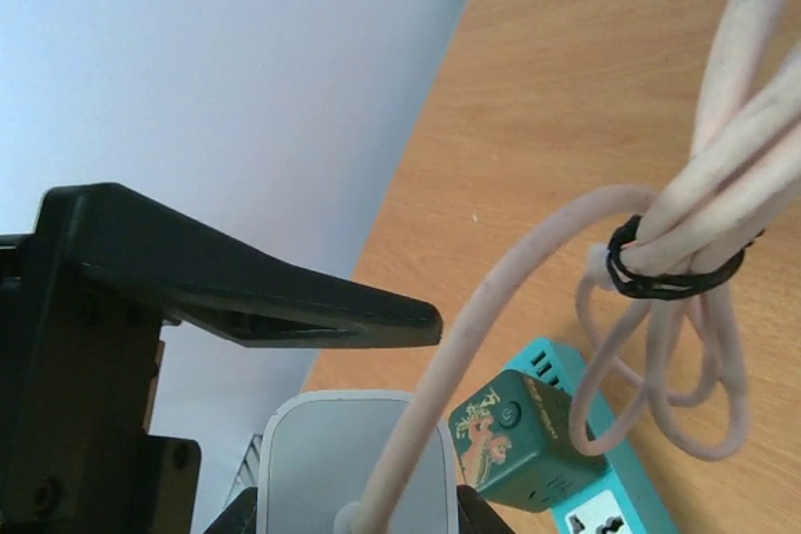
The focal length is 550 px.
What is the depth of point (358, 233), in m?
0.769
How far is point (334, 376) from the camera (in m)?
0.663
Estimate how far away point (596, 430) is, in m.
0.309
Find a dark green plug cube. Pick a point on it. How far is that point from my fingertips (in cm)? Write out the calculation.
Where the fingertips would meet: at (357, 512), depth ~ 9.5 cm
Dark green plug cube: at (519, 458), depth ~ 27.2 cm
Ahead = object depth - fingertip depth = 27.2 - 9.5 = 17.7 cm
Right of the fingertips ~ 8.2 cm
Down from the fingertips ~ 3.6 cm
Total distance = sqrt(ahead**2 + right**2 + down**2) = sqrt(17.7**2 + 8.2**2 + 3.6**2) = 19.8 cm
